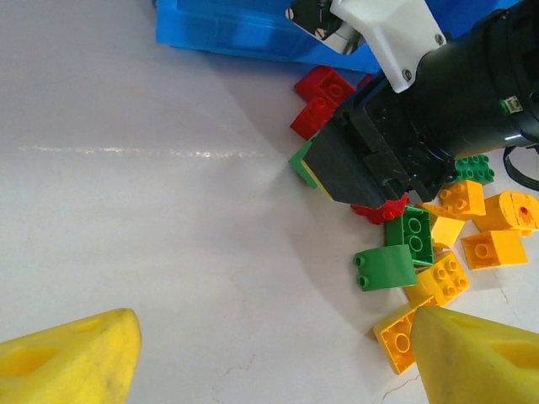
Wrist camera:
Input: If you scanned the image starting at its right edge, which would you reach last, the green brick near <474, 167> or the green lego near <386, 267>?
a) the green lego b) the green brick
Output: a)
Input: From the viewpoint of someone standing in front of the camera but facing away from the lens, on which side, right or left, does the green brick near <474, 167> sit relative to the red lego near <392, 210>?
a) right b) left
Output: a)
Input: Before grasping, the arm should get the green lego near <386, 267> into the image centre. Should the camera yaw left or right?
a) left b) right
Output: b)
